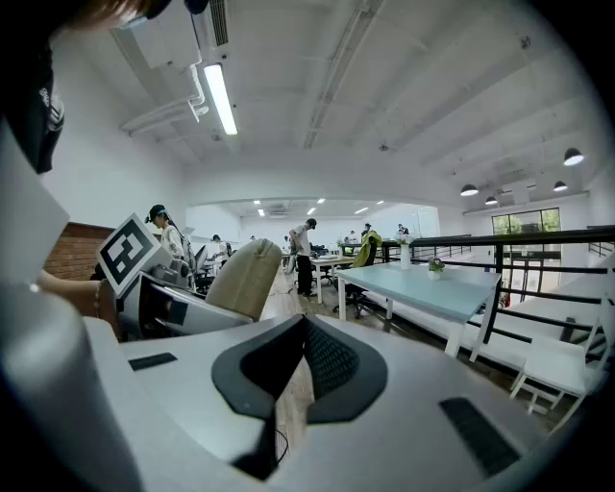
Measured from the camera, the spot at 418,287 is 2.3 feet away.
The z-distance from the camera to the spot at 422,251 is 12.5 feet.
From the viewpoint of this photo, the spot at 244,213 is 17.0 feet away.
Of the two, the spot at 295,290 and the spot at 435,231, the farther is the spot at 435,231.
The picture puts the spot at 221,187 at a depth of 9.7 feet.
The spot at 224,160 appears at a camera distance of 9.6 feet.
The segment joining the spot at 418,287 and the spot at 435,231 has a length of 17.0 feet.
